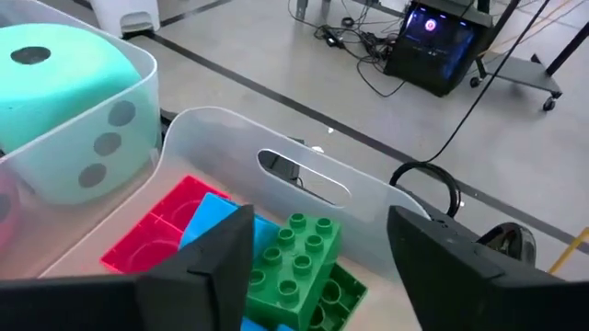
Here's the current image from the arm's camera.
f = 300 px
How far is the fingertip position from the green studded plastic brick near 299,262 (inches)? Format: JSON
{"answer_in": 1.6}

